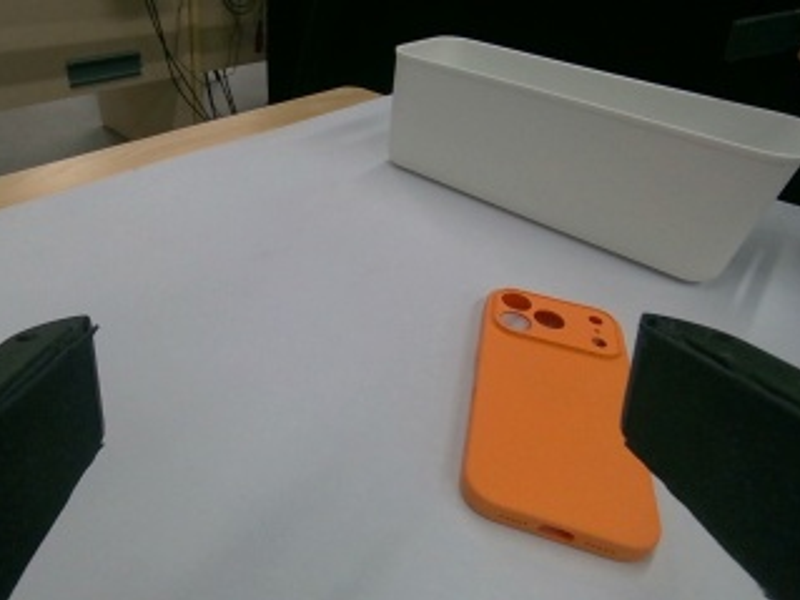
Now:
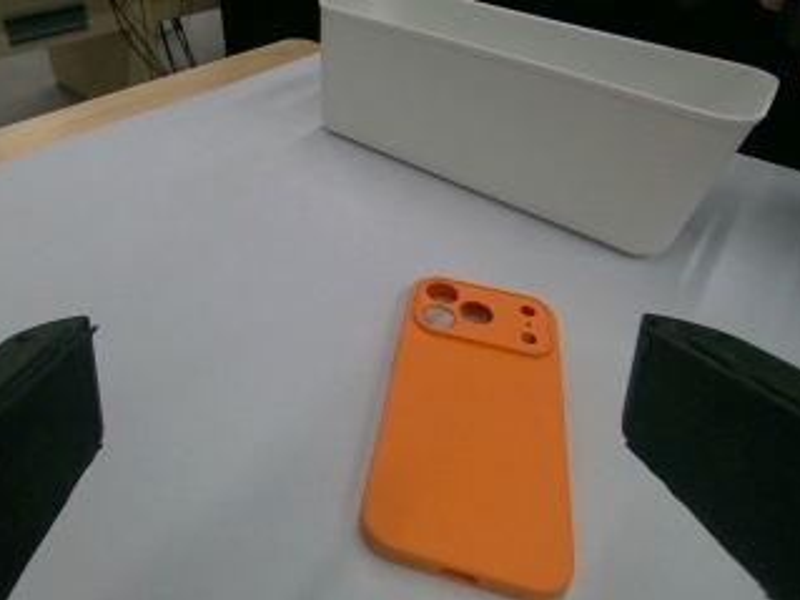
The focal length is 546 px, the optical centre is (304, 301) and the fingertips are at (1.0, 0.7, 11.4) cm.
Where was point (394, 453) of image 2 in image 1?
[489, 428]
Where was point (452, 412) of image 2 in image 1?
[537, 398]
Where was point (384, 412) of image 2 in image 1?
[476, 396]
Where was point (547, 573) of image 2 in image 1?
[638, 533]
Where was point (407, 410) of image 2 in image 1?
[496, 395]
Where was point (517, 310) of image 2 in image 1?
[586, 319]
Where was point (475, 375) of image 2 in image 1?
[554, 369]
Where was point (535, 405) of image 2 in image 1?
[611, 397]
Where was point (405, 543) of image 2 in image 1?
[506, 501]
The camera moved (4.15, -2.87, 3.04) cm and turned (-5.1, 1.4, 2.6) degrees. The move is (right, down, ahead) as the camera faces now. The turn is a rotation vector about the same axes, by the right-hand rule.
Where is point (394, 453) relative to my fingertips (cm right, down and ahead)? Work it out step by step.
Match in image 1: (489, 428)
Lens distortion: small
Corrected for the turn = (489, 428) rotated by (5.1, -1.4, -2.6) degrees = (476, 369)
Parallax in y = 369 - 453 = -84 px
Pixels from centre = 369 - 301 = 68 px
Depth = (focal length * move down - pixels from centre * move ahead) / parallax = (546 * (-2.87) - 68 * 3.04) / (-84) = (-1567.02 - 206.72) / (-84) = -1773.74 / (-84) = 21.1 cm
Right of the camera = (x - centre x) * depth / focal length = (394 - 304) * 21.1 / 546 = 3.5 cm
Down from the camera = (y - centre y) * depth / focal length = (453 - 301) * 21.1 / 546 = 5.9 cm
Offset = (right, down, depth) - fingertips = (3.5, 5.9, 21.1) - (1.0, 0.7, 11.4) = (2.5, 5.2, 9.7) cm
If I closed now, would that point be between the fingertips? no
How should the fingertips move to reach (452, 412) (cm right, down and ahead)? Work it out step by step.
Match in image 1: (537, 398)
Lens distortion: small
Corrected for the turn = (537, 398) rotated by (5.1, -1.4, -2.6) degrees = (522, 338)
Parallax in y = 338 - 412 = -74 px
Pixels from centre = 338 - 301 = 37 px
Depth = (focal length * move down - pixels from centre * move ahead) / parallax = (546 * (-2.87) - 37 * 3.04) / (-74) = (-1567.02 - 112.48) / (-74) = -1679.5 / (-74) = 22.7 cm
Right of the camera = (x - centre x) * depth / focal length = (452 - 304) * 22.7 / 546 = 6.2 cm
Down from the camera = (y - centre y) * depth / focal length = (412 - 301) * 22.7 / 546 = 4.6 cm
Offset = (right, down, depth) - fingertips = (6.2, 4.6, 22.7) - (1.0, 0.7, 11.4) = (5.2, 3.9, 11.3) cm
If I closed now, would that point be between the fingertips? no
